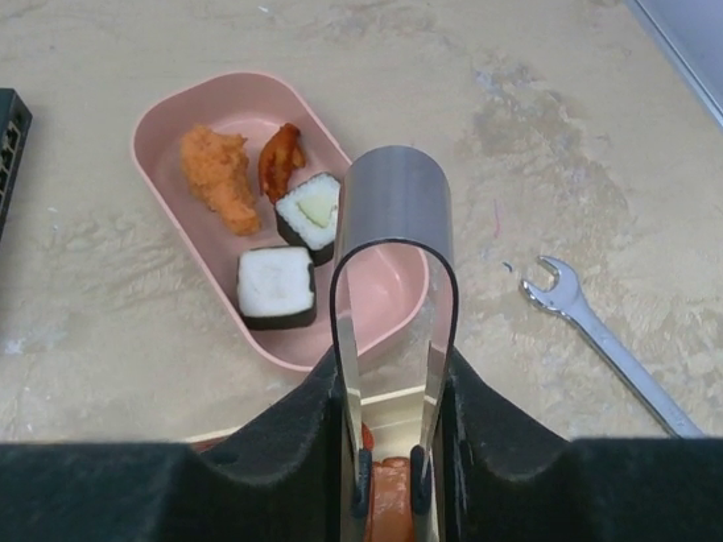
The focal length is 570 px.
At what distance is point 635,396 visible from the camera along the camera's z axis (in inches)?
12.59

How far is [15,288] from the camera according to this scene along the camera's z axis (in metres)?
0.328

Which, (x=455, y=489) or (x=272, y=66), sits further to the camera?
(x=272, y=66)

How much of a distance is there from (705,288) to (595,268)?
2.90 inches

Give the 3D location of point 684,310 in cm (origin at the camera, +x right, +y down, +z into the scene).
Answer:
(20.2, 2.5, 34.5)

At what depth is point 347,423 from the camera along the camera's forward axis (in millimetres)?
114

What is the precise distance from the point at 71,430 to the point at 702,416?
1.127 feet

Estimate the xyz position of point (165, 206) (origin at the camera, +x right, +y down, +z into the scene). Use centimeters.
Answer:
(-10.1, -3.4, 30.4)

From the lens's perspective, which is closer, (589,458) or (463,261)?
(589,458)

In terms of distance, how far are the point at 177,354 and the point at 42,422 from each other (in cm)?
7.1

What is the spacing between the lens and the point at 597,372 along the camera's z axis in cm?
32.5

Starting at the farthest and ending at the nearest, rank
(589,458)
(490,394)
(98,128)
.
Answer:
(98,128)
(490,394)
(589,458)

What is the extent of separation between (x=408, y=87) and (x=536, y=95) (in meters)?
0.095

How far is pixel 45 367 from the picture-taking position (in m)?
0.311

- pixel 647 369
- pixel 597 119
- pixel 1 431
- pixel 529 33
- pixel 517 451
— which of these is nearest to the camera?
pixel 517 451

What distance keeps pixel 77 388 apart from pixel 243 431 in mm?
255

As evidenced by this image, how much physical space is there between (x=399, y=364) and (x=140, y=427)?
5.48 inches

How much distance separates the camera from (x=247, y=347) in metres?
0.321

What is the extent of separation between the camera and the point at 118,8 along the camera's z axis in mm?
420

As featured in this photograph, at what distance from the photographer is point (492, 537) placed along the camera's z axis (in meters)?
0.061

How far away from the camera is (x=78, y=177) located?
0.360 meters

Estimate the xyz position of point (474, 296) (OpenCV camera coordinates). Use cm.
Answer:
(6.8, 1.5, 34.1)

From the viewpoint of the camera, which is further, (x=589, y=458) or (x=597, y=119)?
(x=597, y=119)
